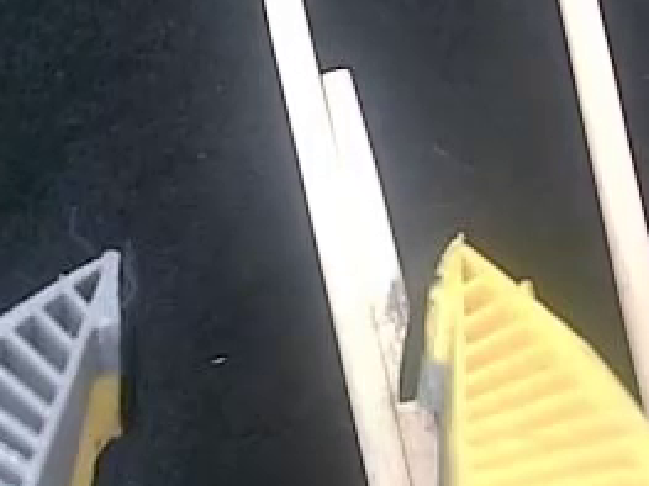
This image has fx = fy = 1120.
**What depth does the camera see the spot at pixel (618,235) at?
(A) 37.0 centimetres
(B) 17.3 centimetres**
B

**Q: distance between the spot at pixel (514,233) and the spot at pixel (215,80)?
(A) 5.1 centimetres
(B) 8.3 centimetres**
A

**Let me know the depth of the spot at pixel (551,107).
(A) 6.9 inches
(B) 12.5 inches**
A

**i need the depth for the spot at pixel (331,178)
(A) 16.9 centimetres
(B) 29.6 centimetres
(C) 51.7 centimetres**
A

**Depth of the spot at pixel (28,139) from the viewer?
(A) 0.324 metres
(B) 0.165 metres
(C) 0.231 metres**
B

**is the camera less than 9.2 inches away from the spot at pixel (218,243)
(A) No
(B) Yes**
B

